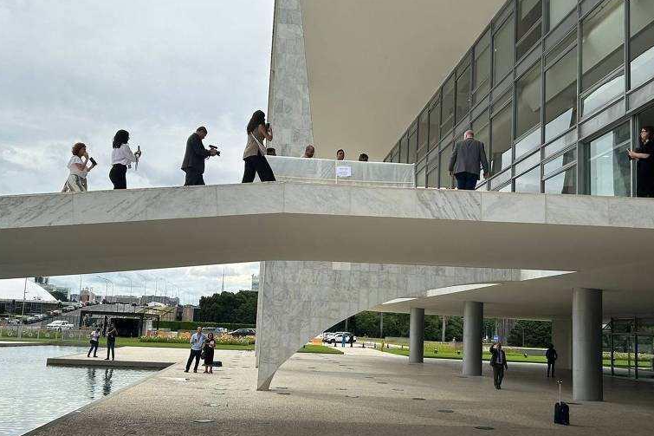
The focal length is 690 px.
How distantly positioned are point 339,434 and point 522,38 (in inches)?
483

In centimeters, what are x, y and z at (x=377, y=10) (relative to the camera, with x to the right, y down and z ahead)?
(155, -639, 2124)

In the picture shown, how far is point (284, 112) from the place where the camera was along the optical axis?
25582 mm

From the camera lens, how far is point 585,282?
19525 millimetres

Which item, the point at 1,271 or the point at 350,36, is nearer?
the point at 1,271

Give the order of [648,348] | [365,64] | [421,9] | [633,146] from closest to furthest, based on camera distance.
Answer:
[633,146]
[421,9]
[365,64]
[648,348]

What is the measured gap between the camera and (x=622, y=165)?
14223 mm

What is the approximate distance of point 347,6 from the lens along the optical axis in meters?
21.4

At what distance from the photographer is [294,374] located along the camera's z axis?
28278 millimetres

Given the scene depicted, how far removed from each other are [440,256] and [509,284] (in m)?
8.95

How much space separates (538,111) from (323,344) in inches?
2308

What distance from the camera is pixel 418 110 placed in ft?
97.1

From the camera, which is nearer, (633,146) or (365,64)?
(633,146)

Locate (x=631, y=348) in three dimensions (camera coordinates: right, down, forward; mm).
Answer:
(17005, 7294, 38359)

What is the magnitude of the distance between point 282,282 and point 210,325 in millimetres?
57390

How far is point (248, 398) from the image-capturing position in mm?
18405

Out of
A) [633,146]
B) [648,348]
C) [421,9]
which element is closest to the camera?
[633,146]

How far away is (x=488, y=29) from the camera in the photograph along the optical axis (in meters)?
21.8

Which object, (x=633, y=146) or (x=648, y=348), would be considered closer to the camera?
(x=633, y=146)

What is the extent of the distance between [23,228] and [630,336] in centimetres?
3472

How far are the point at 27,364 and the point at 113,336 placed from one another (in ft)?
12.0

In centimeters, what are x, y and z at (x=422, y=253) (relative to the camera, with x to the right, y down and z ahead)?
(204, 76, 1470)

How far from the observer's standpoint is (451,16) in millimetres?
21267
